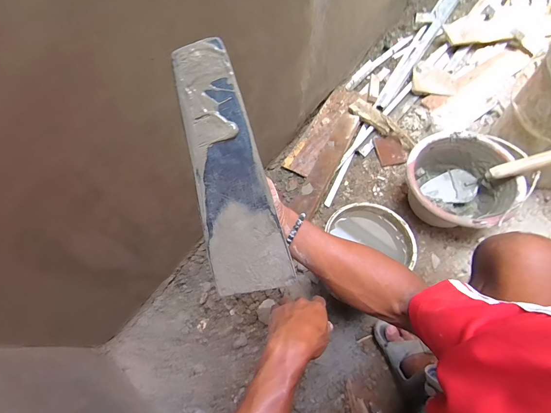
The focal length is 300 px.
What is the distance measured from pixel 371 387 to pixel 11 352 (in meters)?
0.647

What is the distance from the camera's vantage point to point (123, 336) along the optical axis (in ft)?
2.213

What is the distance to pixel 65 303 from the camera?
0.487m

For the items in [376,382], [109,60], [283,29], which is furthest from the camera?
[376,382]

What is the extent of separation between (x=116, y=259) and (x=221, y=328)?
0.305 meters

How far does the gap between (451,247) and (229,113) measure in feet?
2.273

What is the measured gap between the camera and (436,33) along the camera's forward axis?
106.0 cm

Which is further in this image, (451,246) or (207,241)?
(451,246)

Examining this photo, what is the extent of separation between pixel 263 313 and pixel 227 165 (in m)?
0.470

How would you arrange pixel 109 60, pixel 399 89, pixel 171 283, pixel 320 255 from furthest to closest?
pixel 399 89 → pixel 171 283 → pixel 320 255 → pixel 109 60

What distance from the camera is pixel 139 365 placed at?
0.664 metres

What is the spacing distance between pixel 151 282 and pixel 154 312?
0.289ft

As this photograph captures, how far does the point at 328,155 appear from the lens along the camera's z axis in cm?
84.3

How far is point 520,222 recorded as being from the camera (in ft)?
2.574

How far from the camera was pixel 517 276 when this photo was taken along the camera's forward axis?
1.242 ft

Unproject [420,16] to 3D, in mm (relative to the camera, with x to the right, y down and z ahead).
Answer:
(518, -681, 1057)

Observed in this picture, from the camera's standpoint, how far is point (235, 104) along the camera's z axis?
1.078 feet

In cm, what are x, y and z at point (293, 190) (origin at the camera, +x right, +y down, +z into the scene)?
(5.0, -4.6, 85.7)

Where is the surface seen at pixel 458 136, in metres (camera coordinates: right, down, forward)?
(0.443, -0.171, 0.726)

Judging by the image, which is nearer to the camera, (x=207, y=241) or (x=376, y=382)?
(x=207, y=241)

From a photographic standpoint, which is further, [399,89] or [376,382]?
[399,89]

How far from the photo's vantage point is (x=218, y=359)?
68.1cm

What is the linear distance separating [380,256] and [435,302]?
0.098 meters
